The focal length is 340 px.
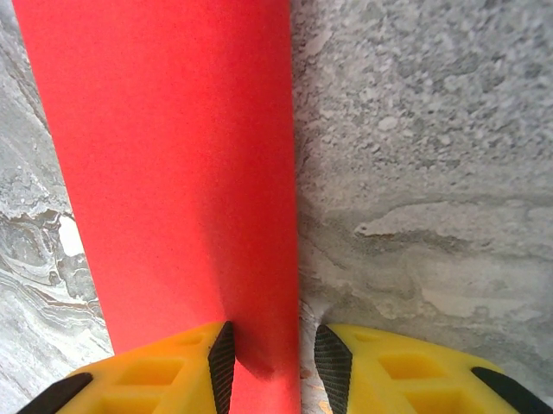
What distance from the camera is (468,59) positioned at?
0.182 feet

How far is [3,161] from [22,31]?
5.7 cm

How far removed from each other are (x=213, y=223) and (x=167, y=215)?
17mm

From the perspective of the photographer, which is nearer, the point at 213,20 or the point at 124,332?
the point at 213,20

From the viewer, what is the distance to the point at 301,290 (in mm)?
89

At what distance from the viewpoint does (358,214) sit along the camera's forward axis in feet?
0.243

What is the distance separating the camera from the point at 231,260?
0.090m

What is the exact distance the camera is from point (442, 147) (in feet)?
0.203

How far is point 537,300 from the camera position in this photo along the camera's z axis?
6.4 centimetres

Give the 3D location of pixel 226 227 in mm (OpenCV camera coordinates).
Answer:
(-13, 5, 87)

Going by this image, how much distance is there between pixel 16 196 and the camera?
0.444 ft

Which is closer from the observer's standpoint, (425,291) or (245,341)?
(425,291)

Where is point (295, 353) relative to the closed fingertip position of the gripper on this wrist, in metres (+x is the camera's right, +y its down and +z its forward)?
(0.004, 0.007, 0.003)

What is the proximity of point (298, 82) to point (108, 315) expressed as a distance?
0.117 meters

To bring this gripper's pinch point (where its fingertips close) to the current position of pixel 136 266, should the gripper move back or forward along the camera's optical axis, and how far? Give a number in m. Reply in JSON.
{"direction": "forward", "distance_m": 0.018}

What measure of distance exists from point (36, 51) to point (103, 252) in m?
0.065

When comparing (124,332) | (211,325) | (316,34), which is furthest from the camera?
(124,332)

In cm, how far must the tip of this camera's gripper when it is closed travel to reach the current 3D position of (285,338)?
0.2

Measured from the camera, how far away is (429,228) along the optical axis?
0.224ft

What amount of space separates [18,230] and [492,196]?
0.174 metres

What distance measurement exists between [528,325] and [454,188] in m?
0.032

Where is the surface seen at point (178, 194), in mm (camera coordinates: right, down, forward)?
(-27, -3, 91)

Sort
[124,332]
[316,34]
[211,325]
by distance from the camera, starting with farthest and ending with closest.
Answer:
1. [124,332]
2. [211,325]
3. [316,34]

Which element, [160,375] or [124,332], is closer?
[160,375]

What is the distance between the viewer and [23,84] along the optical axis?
0.108m

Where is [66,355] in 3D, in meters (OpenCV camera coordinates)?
(-0.108, 0.077, 0.172)

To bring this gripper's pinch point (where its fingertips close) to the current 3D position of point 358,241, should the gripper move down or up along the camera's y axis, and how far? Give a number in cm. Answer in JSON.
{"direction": "up", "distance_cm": 2.8}
